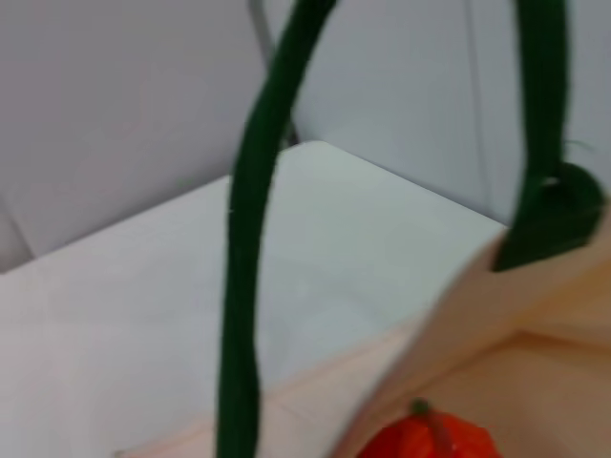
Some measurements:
For this image, determine the depth of the spot at pixel x=179, y=39.

Approximately 73.2 cm

Give an estimate of the distance between the spot at pixel x=179, y=39 and the spot at pixel x=101, y=31.

Approximately 9.4 cm

distance the spot at pixel x=559, y=407 and the spot at pixel x=97, y=335

Approximately 40.2 cm

i need the depth for the spot at pixel x=559, y=407

Approximately 35.1 cm

What depth does the camera see the spot at pixel x=201, y=354 at?

Approximately 48.8 cm

Give me the direct distance from the spot at pixel x=403, y=283 to the spot at pixel x=201, y=354.

Approximately 18.2 cm

Is the spot at pixel x=112, y=50 nearer to the point the photo was taken from than the spot at pixel x=97, y=335?

Nope

Find the depth of the spot at pixel x=101, y=31.

Approximately 68.1 cm

